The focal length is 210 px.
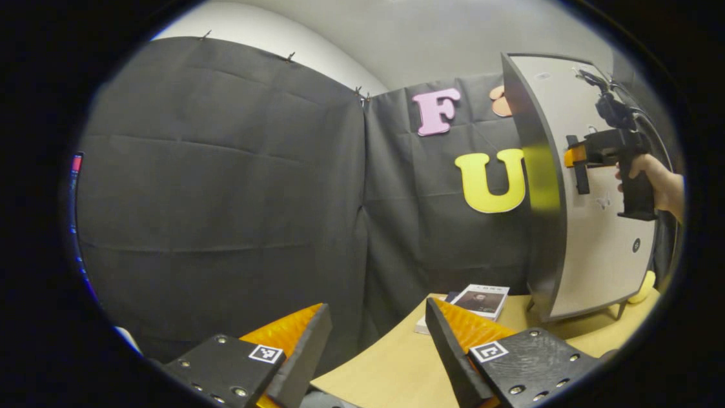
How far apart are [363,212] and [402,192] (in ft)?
0.793

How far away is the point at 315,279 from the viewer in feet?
2.690

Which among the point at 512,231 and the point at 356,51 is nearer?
the point at 512,231

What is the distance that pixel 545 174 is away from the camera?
1.187 feet

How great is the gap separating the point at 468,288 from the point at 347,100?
133.2cm

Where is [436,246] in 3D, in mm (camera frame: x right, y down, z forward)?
(352, 235, 924)

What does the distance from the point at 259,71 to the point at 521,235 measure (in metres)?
1.459

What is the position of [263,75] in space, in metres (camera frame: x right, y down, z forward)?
(-0.476, -0.677, 0.698)

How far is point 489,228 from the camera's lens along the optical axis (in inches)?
31.07

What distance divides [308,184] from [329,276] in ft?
1.571

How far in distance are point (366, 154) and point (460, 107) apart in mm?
640

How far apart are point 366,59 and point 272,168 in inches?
84.06

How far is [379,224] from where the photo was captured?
1.089 meters

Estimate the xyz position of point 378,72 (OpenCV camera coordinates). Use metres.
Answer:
(0.174, -1.896, 2.117)

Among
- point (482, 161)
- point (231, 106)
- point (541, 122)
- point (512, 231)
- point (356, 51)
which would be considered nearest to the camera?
point (541, 122)

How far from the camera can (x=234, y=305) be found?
1.767 ft

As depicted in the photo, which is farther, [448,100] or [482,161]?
[448,100]

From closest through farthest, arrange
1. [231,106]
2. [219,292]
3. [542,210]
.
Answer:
[542,210] < [219,292] < [231,106]

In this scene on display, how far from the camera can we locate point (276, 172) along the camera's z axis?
0.761m

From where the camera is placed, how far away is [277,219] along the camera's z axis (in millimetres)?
740

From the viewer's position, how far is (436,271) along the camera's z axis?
0.911 meters

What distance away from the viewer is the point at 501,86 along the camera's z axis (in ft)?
2.550
